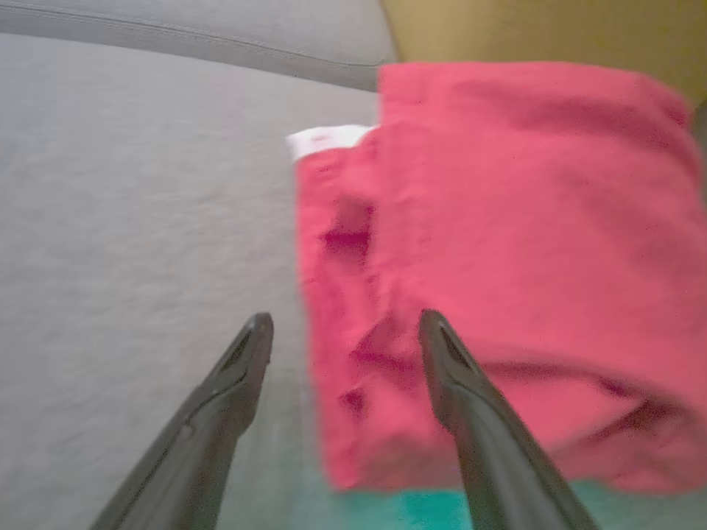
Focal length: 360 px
Taking the surface at (89, 470) as the reference, the folded red garment located at (516, 258) is farther away by 5 cm.
The z-distance from the camera to the surface at (289, 229) is 15 cm.
Measured from the camera, the surface at (178, 351) sits behind the surface at (212, 496) by 4 cm.
The depth of the surface at (443, 90) is 15 cm.
The folded red garment located at (516, 258) lies at a distance from the surface at (212, 496) of about 11 cm.
